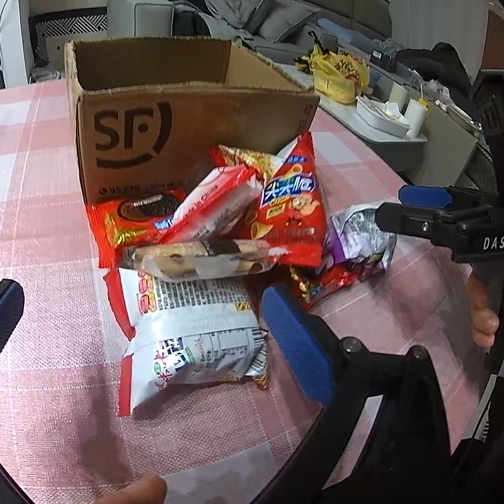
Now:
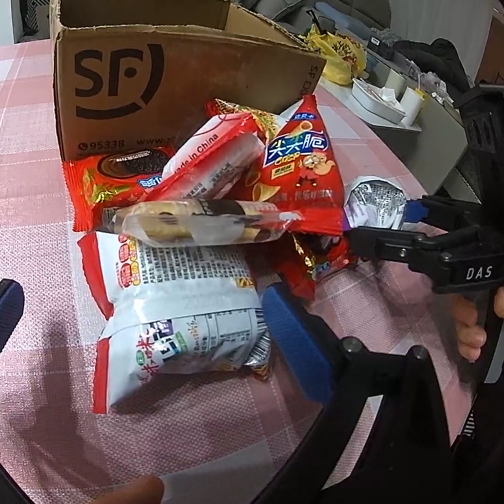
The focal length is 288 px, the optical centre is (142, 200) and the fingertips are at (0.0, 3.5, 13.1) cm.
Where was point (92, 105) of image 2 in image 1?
[110, 156]
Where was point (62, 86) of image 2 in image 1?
[84, 142]
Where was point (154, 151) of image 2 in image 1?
[166, 194]
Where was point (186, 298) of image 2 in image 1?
[193, 321]
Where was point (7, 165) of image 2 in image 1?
[35, 207]
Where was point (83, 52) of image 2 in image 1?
[101, 112]
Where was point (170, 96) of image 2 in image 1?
[178, 144]
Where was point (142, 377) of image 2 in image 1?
[159, 384]
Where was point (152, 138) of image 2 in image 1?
[164, 183]
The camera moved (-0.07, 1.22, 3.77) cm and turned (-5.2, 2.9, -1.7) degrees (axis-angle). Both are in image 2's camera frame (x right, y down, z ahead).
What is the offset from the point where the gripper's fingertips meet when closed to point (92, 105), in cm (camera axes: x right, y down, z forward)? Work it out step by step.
Same point in image 1: (110, 156)
Lens distortion: too large to triangulate
Estimated depth ≈ 23.4 cm
Right of the camera ≈ -4.3 cm
Down from the camera ≈ -8.1 cm
Offset = (right, down, depth) - fingertips = (-4.3, -8.1, 23.4) - (0.0, 3.5, 13.1) = (-4.3, -11.6, 10.3) cm
Between the fingers? no
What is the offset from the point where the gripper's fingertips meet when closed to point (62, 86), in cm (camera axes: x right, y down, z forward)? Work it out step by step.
Same point in image 1: (84, 142)
Lens distortion: too large to triangulate
Estimated depth ≈ 21.4 cm
Right of the camera ≈ -6.5 cm
Down from the camera ≈ -9.2 cm
Offset = (right, down, depth) - fingertips = (-6.5, -9.2, 21.4) - (0.0, 3.5, 13.1) = (-6.5, -12.7, 8.3) cm
Between the fingers? no
